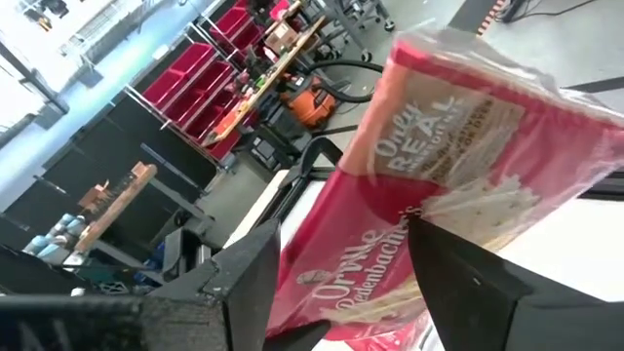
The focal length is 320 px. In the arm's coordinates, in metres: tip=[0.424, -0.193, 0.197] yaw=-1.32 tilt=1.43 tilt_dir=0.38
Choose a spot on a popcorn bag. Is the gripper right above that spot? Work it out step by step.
Popcorn bag: at (482, 145)
Going straight down, the gripper lands at: (347, 233)
Error right in the image ≈ 0.050 m
Error up in the image ≈ -0.002 m
Image right, in the arm's axes = (cos(yaw), sin(yaw)) = (cos(-1.32), sin(-1.32)) = (0.248, -0.969)
Image up, in the arm's axes = (-sin(yaw), cos(yaw)) = (0.969, 0.248)
Move = error right · image right + error up · image up = 0.050 · (0.248, -0.969) + (-0.002) · (0.969, 0.248) = (0.010, -0.049) m
Goal = tip + move = (0.424, -0.193) + (0.010, -0.049) = (0.434, -0.242) m
Distance to move = √(0.010² + (-0.049)²) = 0.050 m
Lined up (within 0.02 m)? 0.050 ≥ 0.02, so no
